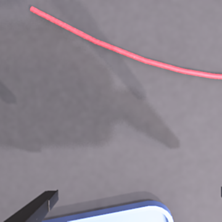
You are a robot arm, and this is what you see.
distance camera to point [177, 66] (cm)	22.7
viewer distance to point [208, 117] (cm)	22.8
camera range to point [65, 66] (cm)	23.5
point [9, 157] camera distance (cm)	24.6
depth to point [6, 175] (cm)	24.7
